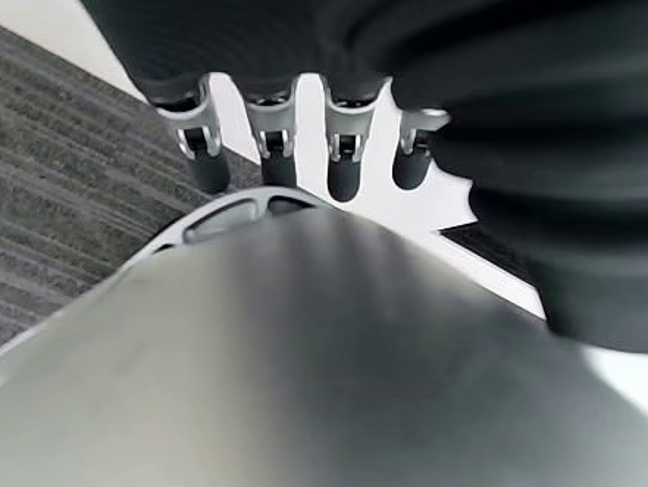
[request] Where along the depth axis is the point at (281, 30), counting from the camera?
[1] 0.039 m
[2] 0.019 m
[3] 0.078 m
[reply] [3] 0.078 m
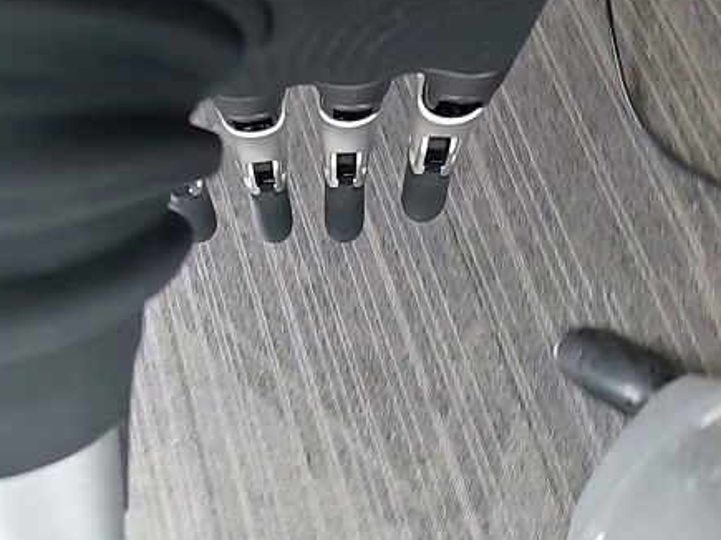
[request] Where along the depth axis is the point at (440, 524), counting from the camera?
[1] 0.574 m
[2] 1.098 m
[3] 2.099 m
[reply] [1] 0.574 m
